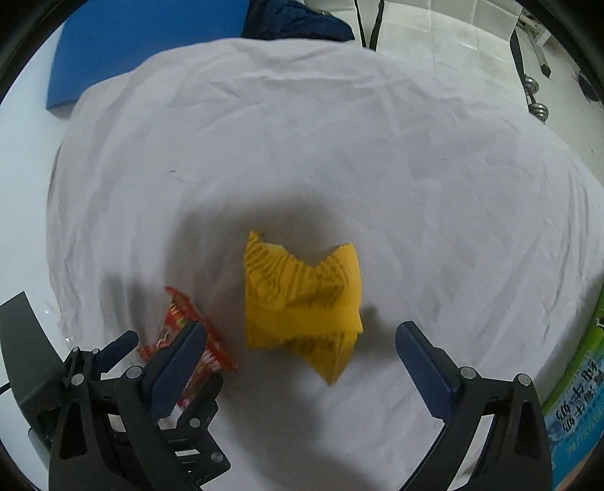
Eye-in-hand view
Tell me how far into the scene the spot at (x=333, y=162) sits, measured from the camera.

0.129m

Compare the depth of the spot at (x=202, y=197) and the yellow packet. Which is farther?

the spot at (x=202, y=197)

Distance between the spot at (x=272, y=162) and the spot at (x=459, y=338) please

0.168m

